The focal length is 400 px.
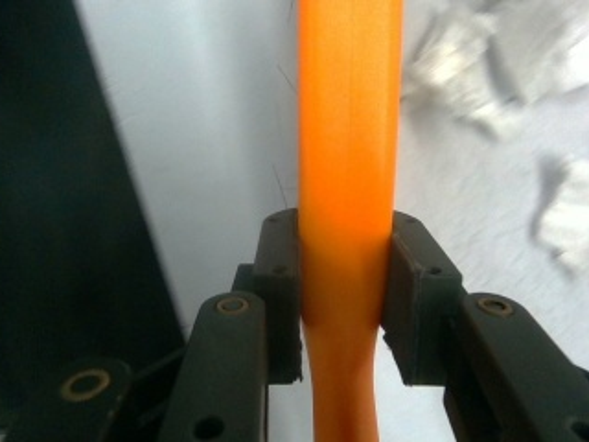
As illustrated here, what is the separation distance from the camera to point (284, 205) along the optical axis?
0.533ft

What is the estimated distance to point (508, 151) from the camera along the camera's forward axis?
6.23 inches

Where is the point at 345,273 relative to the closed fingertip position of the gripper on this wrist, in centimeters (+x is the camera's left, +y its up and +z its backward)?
(0.0, -0.3, 2.2)

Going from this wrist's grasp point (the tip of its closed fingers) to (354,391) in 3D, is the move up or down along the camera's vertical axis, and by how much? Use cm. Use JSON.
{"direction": "down", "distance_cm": 3.3}

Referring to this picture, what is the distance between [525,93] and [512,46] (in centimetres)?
1.9

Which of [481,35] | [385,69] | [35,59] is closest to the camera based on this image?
[385,69]

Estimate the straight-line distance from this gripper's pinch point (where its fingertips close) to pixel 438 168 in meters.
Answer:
0.073

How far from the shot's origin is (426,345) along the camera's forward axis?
0.252ft

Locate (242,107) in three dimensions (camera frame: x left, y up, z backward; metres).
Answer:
(0.021, 0.046, -0.161)

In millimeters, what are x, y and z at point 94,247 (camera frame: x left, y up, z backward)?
(95, -13, -191)

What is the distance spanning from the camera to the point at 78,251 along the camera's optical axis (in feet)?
0.629

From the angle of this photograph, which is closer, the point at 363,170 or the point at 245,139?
the point at 363,170

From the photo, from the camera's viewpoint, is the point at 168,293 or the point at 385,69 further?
the point at 168,293

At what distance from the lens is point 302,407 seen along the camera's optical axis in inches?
7.01

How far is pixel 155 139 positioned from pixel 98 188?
0.148 ft

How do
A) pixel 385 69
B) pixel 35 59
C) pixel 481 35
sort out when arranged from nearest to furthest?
1. pixel 385 69
2. pixel 481 35
3. pixel 35 59

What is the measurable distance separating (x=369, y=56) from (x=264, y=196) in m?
0.089

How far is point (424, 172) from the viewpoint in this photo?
0.524 ft

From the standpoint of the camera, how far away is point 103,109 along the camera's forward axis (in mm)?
178

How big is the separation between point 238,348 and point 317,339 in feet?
0.125

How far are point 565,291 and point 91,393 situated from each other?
0.175 m

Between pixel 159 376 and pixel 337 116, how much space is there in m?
0.060

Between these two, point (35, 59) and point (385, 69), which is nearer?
point (385, 69)

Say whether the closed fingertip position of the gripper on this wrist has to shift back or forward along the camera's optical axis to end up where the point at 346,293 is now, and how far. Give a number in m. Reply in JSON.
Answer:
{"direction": "back", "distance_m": 0.021}

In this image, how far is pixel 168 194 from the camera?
16.5 cm

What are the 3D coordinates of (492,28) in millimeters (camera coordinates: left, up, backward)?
(-78, 76, -156)

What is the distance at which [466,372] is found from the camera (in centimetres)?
7.0
